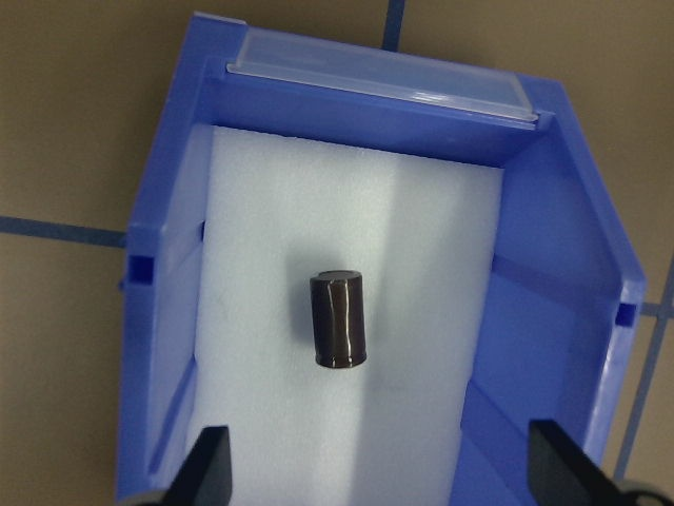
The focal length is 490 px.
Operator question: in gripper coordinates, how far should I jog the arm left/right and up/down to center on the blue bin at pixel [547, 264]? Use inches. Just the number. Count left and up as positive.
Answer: (-3.9, 1.7)
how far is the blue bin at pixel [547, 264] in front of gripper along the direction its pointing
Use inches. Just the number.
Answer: 4.1
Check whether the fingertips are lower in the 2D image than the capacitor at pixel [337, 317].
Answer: yes
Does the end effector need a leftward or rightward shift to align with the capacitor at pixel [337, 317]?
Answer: left
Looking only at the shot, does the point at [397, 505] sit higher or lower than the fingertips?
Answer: lower
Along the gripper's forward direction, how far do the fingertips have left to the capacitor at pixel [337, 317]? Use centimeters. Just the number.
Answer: 11.6
